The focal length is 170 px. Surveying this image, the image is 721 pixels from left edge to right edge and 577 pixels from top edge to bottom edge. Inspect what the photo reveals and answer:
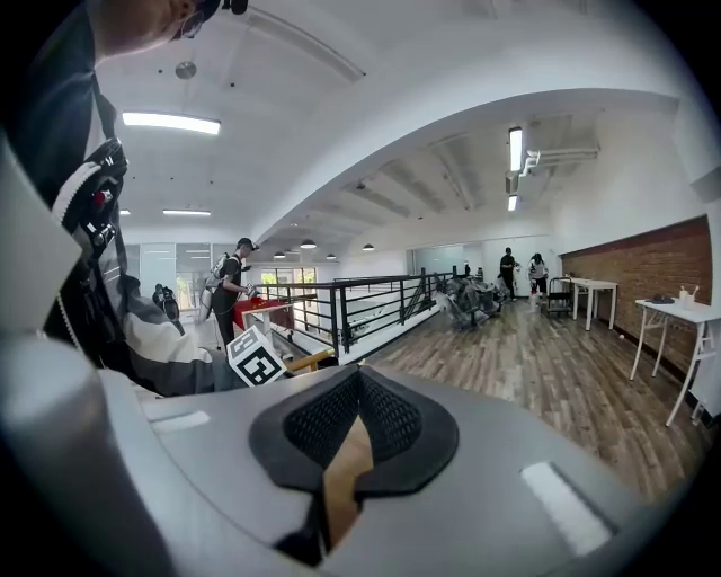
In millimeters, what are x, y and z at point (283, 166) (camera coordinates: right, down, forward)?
(-1498, -2209, 2735)

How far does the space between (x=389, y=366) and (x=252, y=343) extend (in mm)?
1895

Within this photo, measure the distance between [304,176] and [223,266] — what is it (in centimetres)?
166.1

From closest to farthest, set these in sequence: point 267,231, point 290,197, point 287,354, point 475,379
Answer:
point 475,379 → point 287,354 → point 290,197 → point 267,231

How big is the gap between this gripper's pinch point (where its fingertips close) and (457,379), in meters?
1.872

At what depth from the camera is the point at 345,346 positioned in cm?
203.5

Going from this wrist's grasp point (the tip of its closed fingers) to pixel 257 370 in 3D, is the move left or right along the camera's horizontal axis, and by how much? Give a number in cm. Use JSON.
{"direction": "left", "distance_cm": 15.9}

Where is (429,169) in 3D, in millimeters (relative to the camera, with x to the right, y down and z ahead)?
(1594, -2599, 3389)

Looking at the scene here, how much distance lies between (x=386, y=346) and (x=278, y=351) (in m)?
1.615

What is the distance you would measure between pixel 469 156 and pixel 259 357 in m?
4.289

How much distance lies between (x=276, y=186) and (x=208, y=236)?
306.3 cm

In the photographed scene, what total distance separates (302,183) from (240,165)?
2219 mm

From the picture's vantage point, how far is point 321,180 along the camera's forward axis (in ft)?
5.996

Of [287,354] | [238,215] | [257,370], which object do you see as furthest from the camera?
[238,215]

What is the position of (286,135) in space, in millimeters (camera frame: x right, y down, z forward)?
(-1325, -2585, 2327)

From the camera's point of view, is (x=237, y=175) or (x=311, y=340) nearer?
(x=311, y=340)

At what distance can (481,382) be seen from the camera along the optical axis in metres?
1.281

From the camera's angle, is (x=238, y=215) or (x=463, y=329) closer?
(x=463, y=329)

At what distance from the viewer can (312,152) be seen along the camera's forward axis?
201.5 cm

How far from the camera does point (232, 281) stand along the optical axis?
1.879 m

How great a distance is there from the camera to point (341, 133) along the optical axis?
5.216 feet

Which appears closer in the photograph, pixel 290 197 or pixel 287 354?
pixel 287 354

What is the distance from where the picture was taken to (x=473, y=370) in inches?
59.24

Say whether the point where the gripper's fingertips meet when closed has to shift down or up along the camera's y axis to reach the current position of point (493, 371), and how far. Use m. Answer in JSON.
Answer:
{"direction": "down", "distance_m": 0.899}

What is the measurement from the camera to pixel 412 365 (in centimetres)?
180.8

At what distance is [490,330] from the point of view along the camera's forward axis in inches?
97.71

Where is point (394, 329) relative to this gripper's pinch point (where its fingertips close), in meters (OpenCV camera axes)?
(0.591, 0.792, 2.759)
